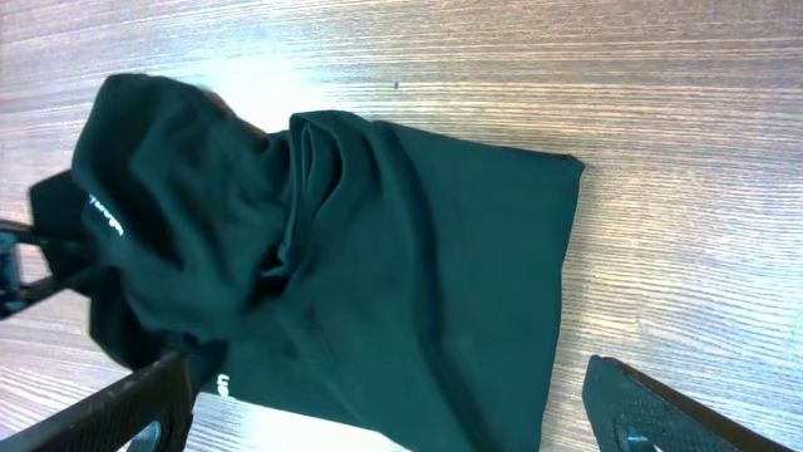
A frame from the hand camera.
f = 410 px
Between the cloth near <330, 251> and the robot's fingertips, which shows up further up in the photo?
In the photo, the cloth near <330, 251> appears further up.
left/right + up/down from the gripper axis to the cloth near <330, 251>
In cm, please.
Move 4.7 cm left and 6.3 cm down.
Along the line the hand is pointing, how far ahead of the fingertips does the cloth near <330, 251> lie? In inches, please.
7.0 in in the pointing direction.
